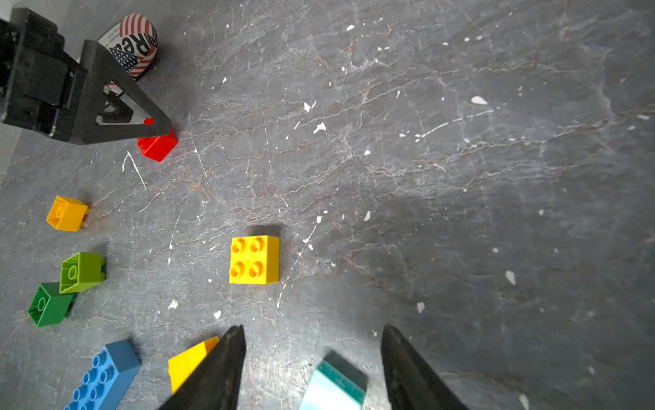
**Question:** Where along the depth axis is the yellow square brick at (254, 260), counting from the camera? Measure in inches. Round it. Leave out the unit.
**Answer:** 7

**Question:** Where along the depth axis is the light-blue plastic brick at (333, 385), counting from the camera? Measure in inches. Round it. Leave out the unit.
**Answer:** 5

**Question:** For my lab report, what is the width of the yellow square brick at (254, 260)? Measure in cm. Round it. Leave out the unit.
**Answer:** 4

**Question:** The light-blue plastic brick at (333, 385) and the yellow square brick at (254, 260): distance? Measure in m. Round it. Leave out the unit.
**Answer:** 0.09

